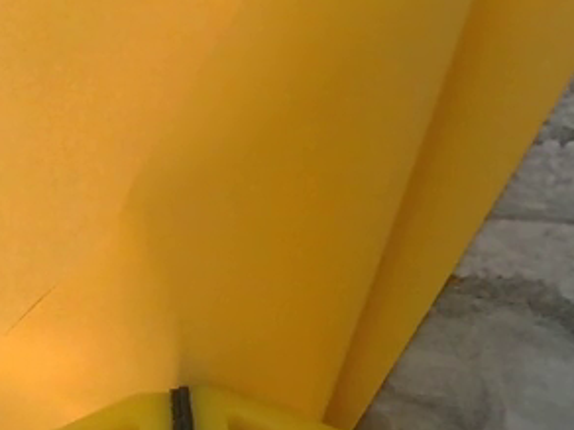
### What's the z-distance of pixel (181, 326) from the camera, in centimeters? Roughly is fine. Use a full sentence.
Pixel (181, 326) appears at a camera distance of 9 cm.

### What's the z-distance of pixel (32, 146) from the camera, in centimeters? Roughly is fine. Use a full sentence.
Pixel (32, 146) appears at a camera distance of 9 cm.

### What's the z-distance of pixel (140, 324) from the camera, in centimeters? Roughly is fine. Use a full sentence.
Pixel (140, 324) appears at a camera distance of 9 cm.

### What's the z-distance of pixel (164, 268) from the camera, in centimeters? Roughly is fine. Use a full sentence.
Pixel (164, 268) appears at a camera distance of 9 cm.

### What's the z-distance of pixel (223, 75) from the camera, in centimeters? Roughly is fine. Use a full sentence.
Pixel (223, 75) appears at a camera distance of 8 cm.

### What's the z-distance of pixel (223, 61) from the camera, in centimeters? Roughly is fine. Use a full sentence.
Pixel (223, 61) appears at a camera distance of 8 cm.

